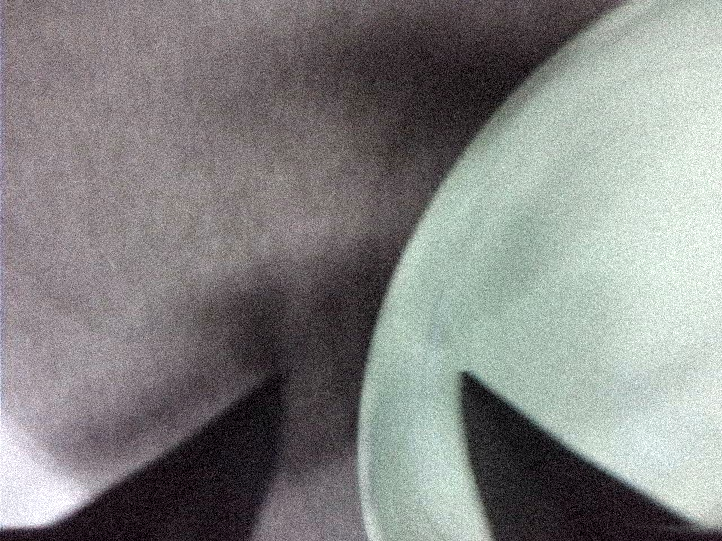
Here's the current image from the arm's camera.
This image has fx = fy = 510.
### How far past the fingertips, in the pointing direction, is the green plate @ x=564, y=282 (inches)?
0.7

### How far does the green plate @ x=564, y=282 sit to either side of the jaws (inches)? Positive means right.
2.0

